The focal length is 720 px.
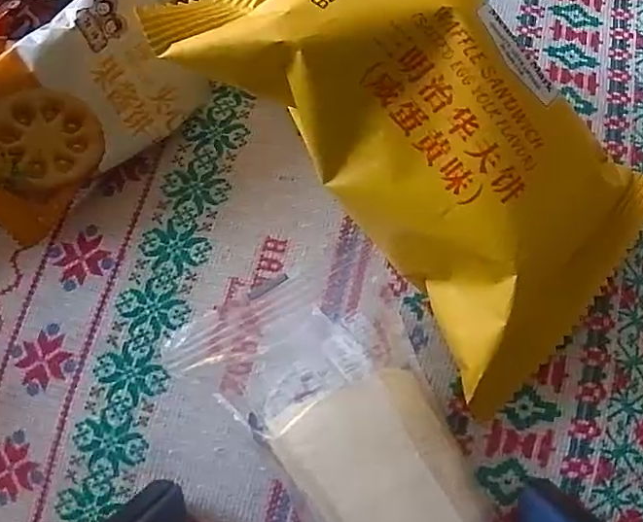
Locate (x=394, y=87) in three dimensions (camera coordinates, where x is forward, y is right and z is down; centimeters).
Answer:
(14.0, 1.4, -3.4)

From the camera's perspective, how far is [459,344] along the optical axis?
154 millimetres

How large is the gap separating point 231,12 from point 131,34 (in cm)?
3.5

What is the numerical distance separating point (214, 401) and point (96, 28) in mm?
95

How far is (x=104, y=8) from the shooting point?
0.538ft

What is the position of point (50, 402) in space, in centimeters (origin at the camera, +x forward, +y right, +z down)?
(16.8, -6.7, 3.4)

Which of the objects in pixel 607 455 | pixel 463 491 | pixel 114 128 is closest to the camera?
pixel 463 491

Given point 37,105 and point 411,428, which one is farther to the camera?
point 37,105

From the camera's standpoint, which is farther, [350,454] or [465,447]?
[465,447]

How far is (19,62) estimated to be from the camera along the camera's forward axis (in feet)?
0.514

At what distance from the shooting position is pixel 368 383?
139mm

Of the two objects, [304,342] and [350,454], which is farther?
[304,342]

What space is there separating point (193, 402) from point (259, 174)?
0.062m

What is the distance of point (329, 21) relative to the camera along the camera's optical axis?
13.2 centimetres

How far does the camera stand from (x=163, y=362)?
17.1 cm

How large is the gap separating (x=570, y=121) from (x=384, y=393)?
67 millimetres

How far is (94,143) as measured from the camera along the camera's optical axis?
17.4 centimetres

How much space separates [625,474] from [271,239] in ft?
0.340

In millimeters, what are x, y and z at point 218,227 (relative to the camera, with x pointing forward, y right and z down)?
(184, -26, -9)

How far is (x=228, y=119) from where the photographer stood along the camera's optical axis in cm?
19.7

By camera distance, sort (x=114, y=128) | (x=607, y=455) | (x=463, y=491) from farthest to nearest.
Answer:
1. (x=114, y=128)
2. (x=607, y=455)
3. (x=463, y=491)

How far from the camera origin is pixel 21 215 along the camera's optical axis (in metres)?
0.175

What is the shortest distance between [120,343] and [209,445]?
0.113 feet
